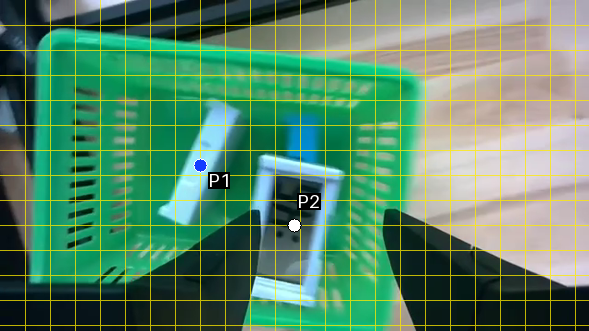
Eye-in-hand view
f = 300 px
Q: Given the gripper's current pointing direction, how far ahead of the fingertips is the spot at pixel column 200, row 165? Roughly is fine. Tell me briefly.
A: About 4 centimeters along the axis.
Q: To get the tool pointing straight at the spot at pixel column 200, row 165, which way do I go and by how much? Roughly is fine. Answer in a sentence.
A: I'd say 6 centimeters to the left and 1 centimeter up.
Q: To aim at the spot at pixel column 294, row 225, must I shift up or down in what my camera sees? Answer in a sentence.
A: Go down to aim at the spot at pixel column 294, row 225.
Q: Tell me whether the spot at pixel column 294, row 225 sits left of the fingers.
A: yes
